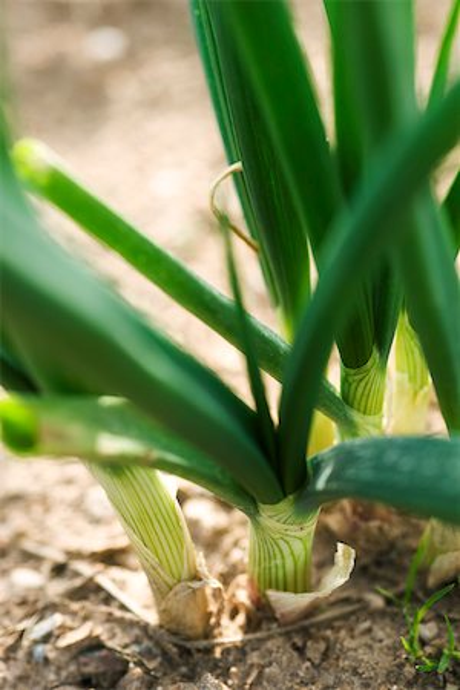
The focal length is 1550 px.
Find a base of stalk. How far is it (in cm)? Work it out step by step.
Pixel: (290, 560)
Edge pixels: (270, 506), (310, 607)
Size in pixels = sqrt((310 - 270)**2 + (607 - 506)**2) = 109 px
True size ~ 3.5 cm
Distance from the camera = focal length * true size / size in pixels = 1550 * 3.5 / 109 = 49.8 cm
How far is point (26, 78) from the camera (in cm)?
90.7
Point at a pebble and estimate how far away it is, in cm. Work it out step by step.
Pixel: (106, 45)
Edge pixels: (85, 48), (128, 42)
Size in pixels = sqrt((128 - 85)**2 + (48 - 42)**2) = 43 px
True size ~ 2.6 cm
Distance from the camera = focal length * true size / size in pixels = 1550 * 2.6 / 43 = 93.7 cm
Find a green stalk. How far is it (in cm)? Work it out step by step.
Pixel: (160, 266)
Edge pixels: (16, 149), (353, 422)
Size in pixels = sqrt((353 - 16)**2 + (422 - 149)**2) = 434 px
True size ~ 12.9 cm
Distance from the camera = focal length * true size / size in pixels = 1550 * 12.9 / 434 = 46.1 cm
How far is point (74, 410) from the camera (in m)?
0.401
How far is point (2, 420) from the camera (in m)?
0.392
